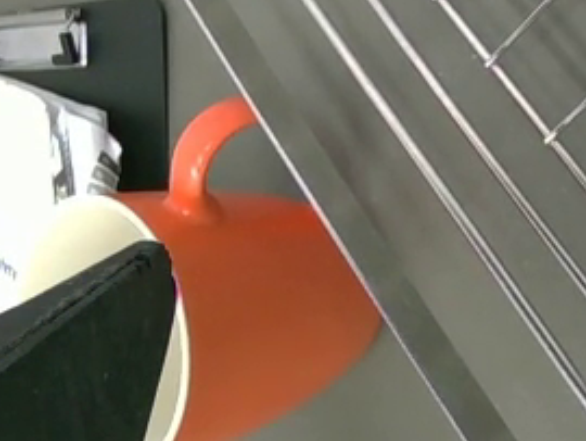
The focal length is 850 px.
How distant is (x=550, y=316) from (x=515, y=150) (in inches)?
2.13

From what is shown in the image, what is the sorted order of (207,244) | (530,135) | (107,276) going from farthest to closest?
(530,135) → (207,244) → (107,276)

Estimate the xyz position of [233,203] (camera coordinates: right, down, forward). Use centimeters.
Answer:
(-1.8, -0.6, 26.9)

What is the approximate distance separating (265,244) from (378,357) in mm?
78

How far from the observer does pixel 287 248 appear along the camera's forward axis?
0.882 feet

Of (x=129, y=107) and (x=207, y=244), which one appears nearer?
(x=207, y=244)

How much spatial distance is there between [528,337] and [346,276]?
6.4 cm

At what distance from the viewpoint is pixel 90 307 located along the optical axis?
119 millimetres

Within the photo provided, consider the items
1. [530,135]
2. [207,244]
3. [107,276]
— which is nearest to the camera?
[107,276]

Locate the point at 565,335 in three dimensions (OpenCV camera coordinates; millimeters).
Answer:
(86, 37, 263)

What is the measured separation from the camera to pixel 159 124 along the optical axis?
38.8cm

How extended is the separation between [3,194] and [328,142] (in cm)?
21.1

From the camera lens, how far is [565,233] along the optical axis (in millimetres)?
260

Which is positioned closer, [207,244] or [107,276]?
[107,276]

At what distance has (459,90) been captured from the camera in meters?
0.283

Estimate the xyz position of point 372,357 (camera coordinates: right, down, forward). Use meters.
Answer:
(0.030, 0.050, 0.317)

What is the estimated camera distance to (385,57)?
30.2 cm

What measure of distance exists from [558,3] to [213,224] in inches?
4.98

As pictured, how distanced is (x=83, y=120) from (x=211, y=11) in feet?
0.652

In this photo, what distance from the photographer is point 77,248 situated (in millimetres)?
282

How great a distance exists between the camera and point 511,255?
274mm

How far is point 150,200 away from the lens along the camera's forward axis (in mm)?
249
